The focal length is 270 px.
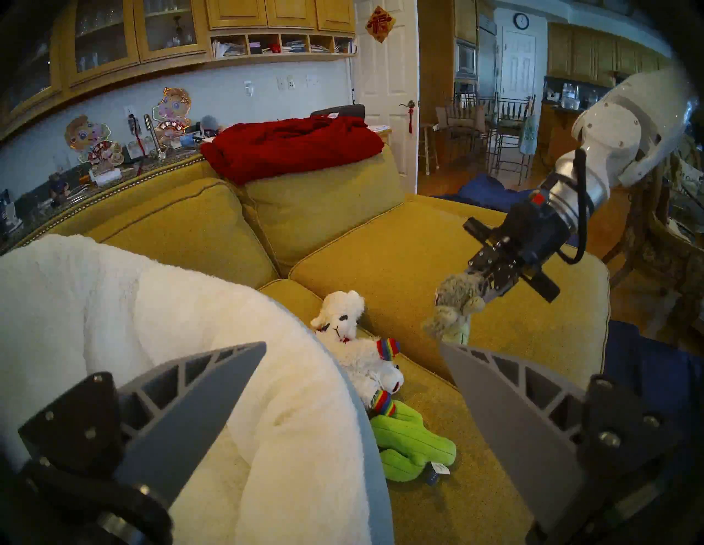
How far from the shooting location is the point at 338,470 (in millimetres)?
149

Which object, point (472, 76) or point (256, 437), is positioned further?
point (472, 76)

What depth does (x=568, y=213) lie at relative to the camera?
0.270m

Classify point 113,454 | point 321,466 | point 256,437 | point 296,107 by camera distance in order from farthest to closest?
point 296,107
point 256,437
point 321,466
point 113,454

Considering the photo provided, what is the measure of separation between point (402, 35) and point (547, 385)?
9.500 feet

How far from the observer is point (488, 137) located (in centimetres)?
311.6

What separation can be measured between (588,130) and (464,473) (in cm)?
43.3

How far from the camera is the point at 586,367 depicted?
39.4cm

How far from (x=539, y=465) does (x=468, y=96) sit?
4292 millimetres

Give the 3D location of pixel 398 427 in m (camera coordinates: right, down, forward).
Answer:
(0.055, 0.184, 0.305)

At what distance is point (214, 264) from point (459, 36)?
3.948 meters

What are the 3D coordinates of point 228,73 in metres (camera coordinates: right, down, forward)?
(-0.881, -1.432, 1.681)

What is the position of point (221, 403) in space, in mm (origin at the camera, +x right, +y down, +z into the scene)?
(-42, 42, 80)

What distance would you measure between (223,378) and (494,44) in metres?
5.508

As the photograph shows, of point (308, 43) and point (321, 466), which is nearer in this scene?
point (321, 466)

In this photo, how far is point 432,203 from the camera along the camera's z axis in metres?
1.027

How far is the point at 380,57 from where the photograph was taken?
2234mm

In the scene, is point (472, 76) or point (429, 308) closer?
point (429, 308)

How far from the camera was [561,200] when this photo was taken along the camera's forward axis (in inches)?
10.73

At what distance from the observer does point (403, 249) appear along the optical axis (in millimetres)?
693

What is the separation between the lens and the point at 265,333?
228mm

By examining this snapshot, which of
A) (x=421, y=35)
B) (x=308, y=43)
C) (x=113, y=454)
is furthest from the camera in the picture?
(x=421, y=35)

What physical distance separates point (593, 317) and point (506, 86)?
5.221 m
